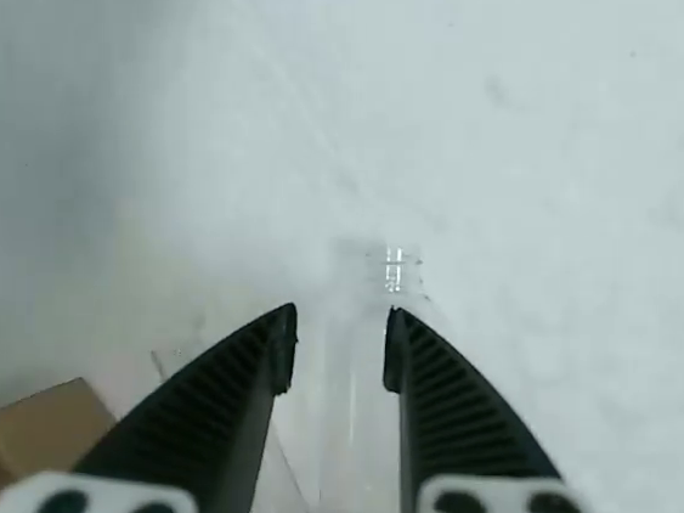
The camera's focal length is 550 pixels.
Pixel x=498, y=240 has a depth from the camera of 0.193 meters.
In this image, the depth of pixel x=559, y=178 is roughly 0.188 meters.
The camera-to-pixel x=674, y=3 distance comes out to 0.177 meters.
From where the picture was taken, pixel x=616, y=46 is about 0.182 meters away.
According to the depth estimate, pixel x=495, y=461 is 0.085 meters from the camera.
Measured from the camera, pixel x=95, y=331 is 0.233 meters away.
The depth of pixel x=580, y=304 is 0.189 meters.
